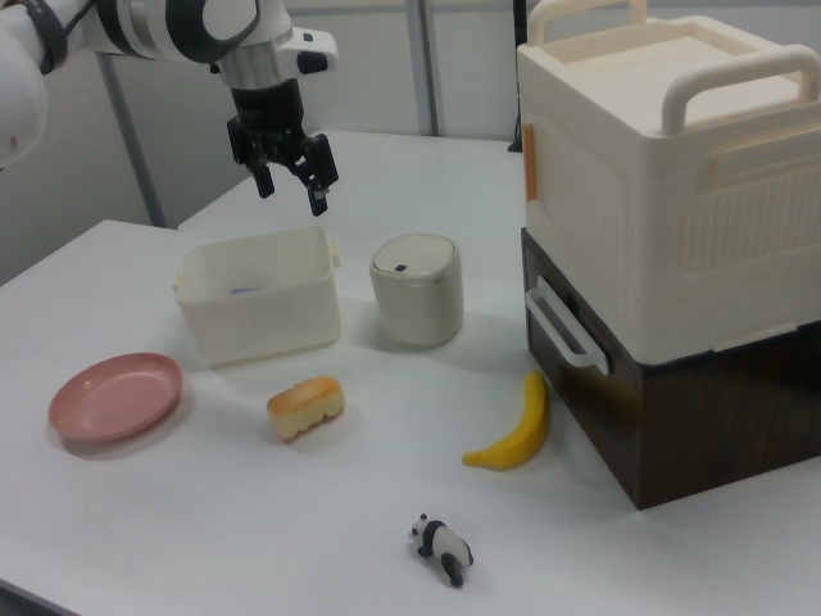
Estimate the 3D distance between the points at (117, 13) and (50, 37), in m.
0.064
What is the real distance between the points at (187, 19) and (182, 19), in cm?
0.5
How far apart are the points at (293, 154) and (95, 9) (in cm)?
25.3
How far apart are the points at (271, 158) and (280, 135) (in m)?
0.044
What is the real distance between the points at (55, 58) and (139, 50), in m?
0.076
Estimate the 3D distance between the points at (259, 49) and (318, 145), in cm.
12.3
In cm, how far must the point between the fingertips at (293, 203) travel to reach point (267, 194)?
4.3
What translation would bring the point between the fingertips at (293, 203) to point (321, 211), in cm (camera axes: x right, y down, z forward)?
4.0, 1.4, -3.8
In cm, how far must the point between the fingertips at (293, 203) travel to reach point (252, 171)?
6.4
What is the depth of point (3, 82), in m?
0.558
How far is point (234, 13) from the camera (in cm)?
73.7
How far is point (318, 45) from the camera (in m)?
0.835
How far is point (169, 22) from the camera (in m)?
0.703
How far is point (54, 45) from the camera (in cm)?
71.8
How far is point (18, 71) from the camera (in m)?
0.569
